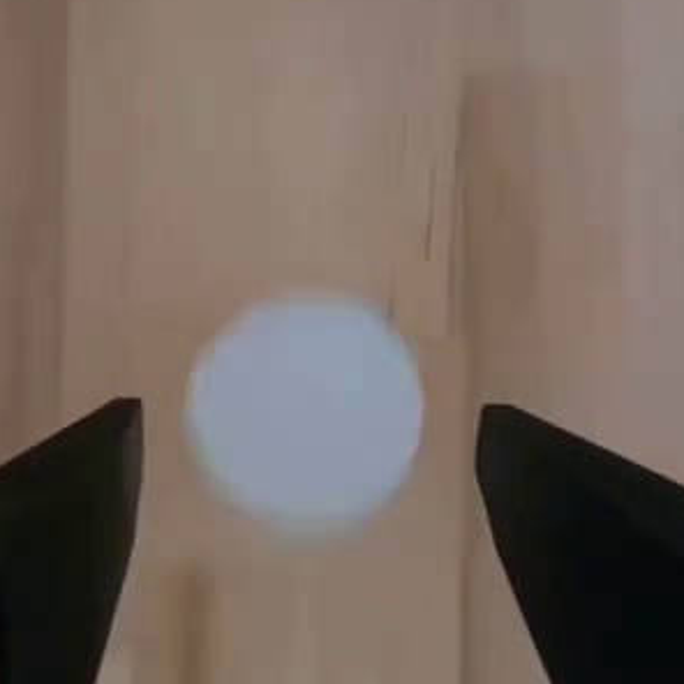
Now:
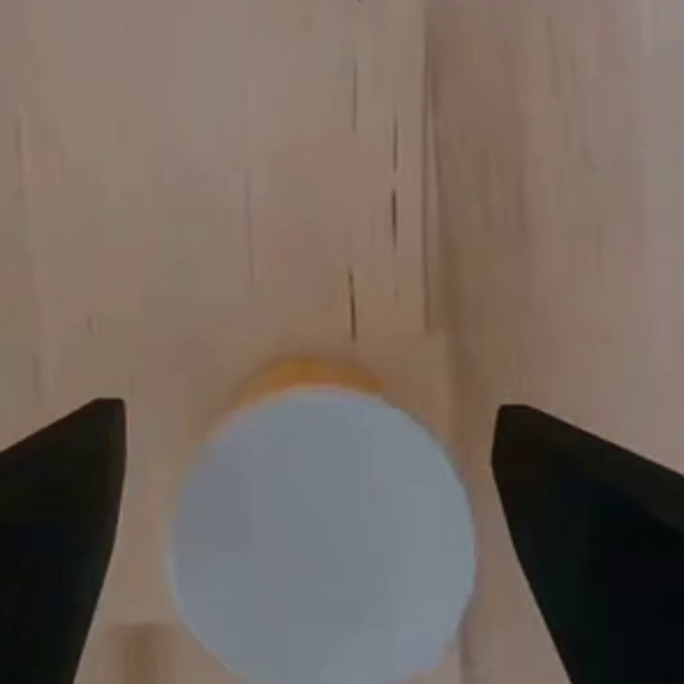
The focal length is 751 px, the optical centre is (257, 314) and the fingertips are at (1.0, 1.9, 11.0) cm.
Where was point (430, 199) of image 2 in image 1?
[457, 230]
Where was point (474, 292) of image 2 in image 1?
[489, 306]
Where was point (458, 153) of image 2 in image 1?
[479, 197]
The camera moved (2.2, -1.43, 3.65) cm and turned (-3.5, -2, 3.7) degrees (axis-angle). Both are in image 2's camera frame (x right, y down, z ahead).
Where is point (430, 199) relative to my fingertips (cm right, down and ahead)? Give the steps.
Same point in image 1: (457, 230)
Lens distortion: small
Corrected for the turn = (457, 230) rotated by (3.5, 2, -3.7) degrees = (480, 168)
Shift in x = 480 - 430 = 50 px
Pixels from centre = 480 - 257 = 223 px
Depth = (focal length × move right - pixels from centre × move ahead) / shift = (751 × 2.2 - 223 × 3.65) / 50 = (1652.2 - 813.95) / 50 = 838.25 / 50 = 16.8 cm
Right of the camera = (x - centre x) × depth / focal length = (430 - 257) × 16.8 / 751 = 3.9 cm
Down from the camera = (y - centre y) × depth / focal length = (199 - 314) × 16.8 / 751 = -2.6 cm
From the fingertips = (right, down, depth) - fingertips = (3.9, -2.6, 16.8) - (1.0, 1.9, 11.0) = (2.9, -4.5, 5.8) cm
Would closing now pinch that exact spot? no
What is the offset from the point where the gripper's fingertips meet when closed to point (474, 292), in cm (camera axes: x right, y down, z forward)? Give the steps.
Same point in image 1: (489, 306)
Lens distortion: small
Corrected for the turn = (489, 306) rotated by (3.5, 2, -3.7) degrees = (516, 244)
Shift in y = 244 - 292 = -48 px
Pixels from centre = 244 - 314 = -70 px
Depth = (focal length × move down - pixels from centre × move ahead) / shift = (751 × (-1.43) - (-70) × 3.65) / (-48) = (-1073.93 - (-255.5)) / (-48) = -818.43 / (-48) = 17.1 cm
Right of the camera = (x - centre x) × depth / focal length = (474 - 257) × 17.1 / 751 = 4.9 cm
Down from the camera = (y - centre y) × depth / focal length = (292 - 314) × 17.1 / 751 = -0.5 cm
From the fingertips = (right, down, depth) - fingertips = (4.9, -0.5, 17.1) - (1.0, 1.9, 11.0) = (3.9, -2.4, 6.1) cm
Would closing now pinch that exact spot? no
